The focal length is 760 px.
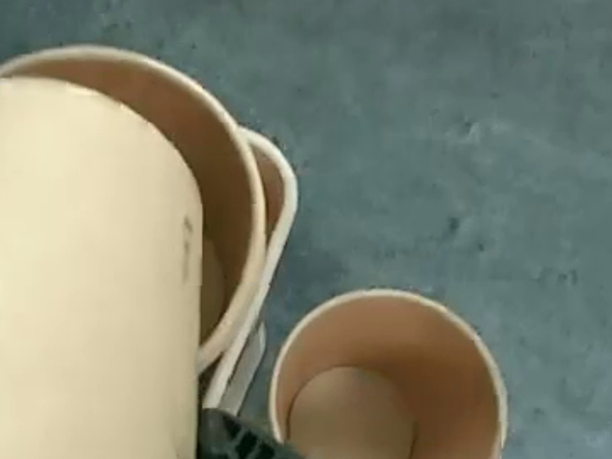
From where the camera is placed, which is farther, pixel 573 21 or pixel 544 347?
pixel 573 21

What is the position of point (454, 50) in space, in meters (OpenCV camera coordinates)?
(0.074, -0.089, 0.398)

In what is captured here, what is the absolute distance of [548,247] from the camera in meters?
0.364

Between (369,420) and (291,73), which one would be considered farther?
(291,73)

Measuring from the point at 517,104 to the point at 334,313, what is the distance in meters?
0.189

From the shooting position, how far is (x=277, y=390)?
0.246 m

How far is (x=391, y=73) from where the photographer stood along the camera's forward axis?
389 mm

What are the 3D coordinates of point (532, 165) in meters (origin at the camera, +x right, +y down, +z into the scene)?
(0.108, -0.030, 0.379)

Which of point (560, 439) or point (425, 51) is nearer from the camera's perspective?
point (560, 439)

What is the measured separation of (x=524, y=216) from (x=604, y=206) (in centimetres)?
3.9

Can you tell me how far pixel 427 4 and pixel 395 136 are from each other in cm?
7.9

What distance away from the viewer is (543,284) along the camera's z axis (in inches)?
14.04

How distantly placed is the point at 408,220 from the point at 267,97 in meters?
0.090

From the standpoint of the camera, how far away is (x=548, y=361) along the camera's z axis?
34.3 cm

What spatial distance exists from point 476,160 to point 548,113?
0.046 metres

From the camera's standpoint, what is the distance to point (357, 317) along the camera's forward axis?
265mm

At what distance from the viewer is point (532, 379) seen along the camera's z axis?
339 mm

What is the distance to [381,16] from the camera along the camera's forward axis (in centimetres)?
40.1

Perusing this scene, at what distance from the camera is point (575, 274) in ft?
1.182

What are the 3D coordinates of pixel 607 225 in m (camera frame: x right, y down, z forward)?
(0.140, -0.001, 0.372)

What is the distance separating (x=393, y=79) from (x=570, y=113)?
3.46 inches
